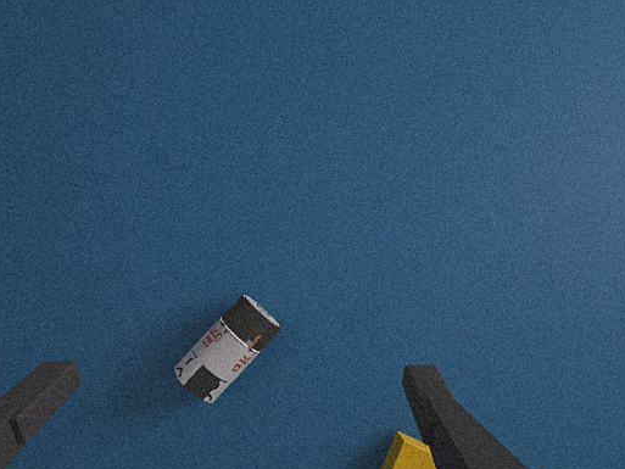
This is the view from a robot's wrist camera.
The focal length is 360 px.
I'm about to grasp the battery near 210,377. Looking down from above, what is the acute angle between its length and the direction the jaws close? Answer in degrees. 48
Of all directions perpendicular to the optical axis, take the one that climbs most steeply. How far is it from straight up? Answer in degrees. 80
